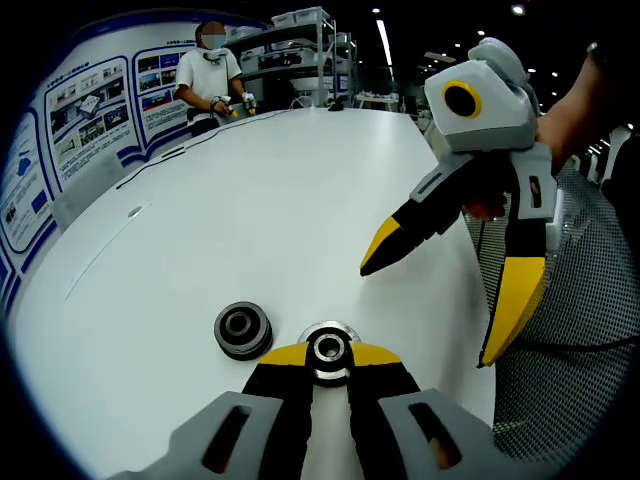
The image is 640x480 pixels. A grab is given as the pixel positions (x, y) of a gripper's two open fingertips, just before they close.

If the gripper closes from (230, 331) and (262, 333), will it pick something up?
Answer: No

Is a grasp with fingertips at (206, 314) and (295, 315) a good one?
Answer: Yes

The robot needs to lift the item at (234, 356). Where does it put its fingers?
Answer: [[212, 358], [277, 308]]

